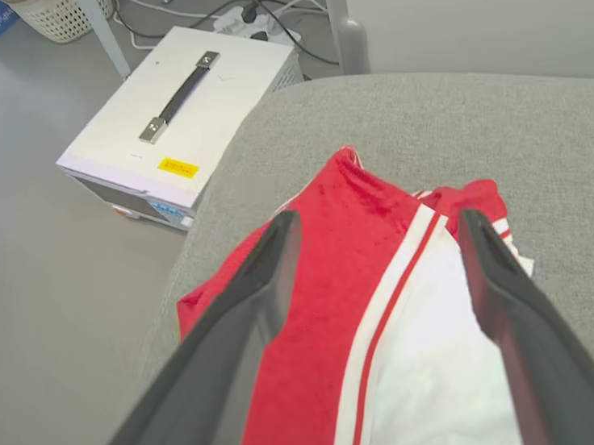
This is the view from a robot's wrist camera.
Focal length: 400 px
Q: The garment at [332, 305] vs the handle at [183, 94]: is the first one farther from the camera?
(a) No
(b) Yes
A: (a)
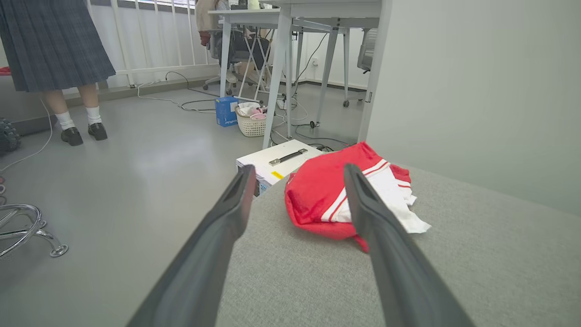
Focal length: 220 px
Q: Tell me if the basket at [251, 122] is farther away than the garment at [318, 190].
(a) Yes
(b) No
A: (a)
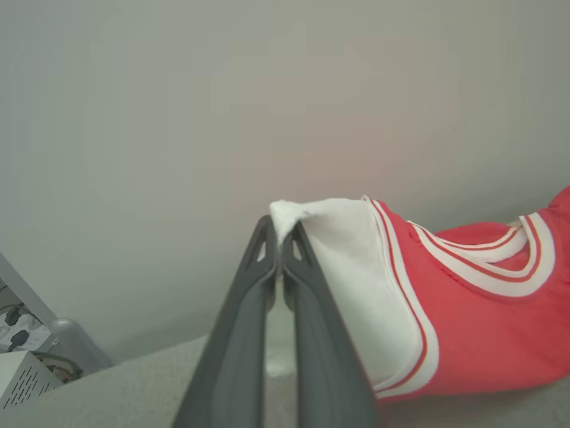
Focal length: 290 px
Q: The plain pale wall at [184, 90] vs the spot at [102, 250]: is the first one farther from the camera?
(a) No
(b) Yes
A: (a)
